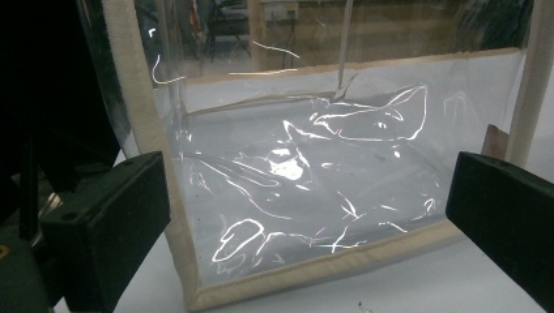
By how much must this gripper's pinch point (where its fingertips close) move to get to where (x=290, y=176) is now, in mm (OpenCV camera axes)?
(1, 14, 121)

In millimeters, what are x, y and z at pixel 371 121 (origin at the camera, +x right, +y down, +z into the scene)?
(105, -39, 315)

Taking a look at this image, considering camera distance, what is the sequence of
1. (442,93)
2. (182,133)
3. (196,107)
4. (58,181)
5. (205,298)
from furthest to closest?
(58,181)
(442,93)
(196,107)
(182,133)
(205,298)

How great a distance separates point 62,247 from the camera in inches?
2.13

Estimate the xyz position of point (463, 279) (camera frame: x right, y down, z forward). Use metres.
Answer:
(0.102, 0.067, 0.154)

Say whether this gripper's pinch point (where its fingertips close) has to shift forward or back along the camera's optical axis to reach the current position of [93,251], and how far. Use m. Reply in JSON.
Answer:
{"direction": "back", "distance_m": 0.056}

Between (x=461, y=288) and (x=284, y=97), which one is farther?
(x=284, y=97)

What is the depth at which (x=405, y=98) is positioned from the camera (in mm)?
371

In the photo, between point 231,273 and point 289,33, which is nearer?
point 231,273

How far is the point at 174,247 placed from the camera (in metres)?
0.126

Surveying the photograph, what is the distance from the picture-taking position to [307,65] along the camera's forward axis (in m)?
0.485

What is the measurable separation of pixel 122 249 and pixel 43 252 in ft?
0.046

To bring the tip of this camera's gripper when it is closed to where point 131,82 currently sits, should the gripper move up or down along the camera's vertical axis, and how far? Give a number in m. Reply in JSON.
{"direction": "up", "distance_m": 0.029}

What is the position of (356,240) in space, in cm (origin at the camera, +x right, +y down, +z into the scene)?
(5.0, 5.3, 17.9)

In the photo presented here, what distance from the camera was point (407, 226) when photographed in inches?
7.48

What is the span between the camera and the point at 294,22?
46.0cm

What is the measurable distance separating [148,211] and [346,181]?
0.175m

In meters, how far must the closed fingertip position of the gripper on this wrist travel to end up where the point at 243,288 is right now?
0.080

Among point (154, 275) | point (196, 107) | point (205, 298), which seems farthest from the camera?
point (196, 107)

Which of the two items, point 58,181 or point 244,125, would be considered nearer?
point 244,125

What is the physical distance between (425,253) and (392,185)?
0.211 ft

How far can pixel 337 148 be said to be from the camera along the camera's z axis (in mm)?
268

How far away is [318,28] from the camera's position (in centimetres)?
46.7

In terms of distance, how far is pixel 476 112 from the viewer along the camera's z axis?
333 mm

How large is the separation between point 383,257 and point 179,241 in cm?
11.2

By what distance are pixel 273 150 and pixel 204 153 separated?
6.5 centimetres

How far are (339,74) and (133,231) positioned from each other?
0.433 meters
